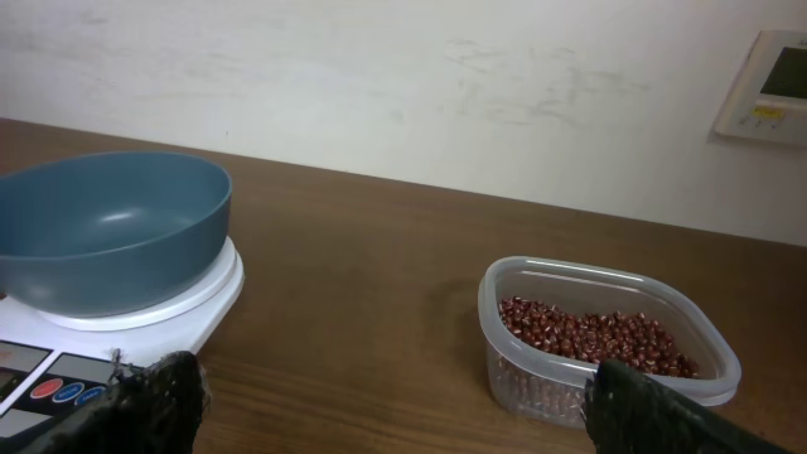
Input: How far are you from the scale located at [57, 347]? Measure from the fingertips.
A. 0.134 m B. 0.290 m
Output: B
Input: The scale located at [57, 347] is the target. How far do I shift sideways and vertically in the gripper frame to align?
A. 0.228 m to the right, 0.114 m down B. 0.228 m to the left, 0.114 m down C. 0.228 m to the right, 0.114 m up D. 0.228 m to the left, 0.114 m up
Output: B
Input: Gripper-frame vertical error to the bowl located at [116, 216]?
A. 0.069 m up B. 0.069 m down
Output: B
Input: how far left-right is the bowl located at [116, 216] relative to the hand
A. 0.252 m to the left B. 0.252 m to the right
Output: A
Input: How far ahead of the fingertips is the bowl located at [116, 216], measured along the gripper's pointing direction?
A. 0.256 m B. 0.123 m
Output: A
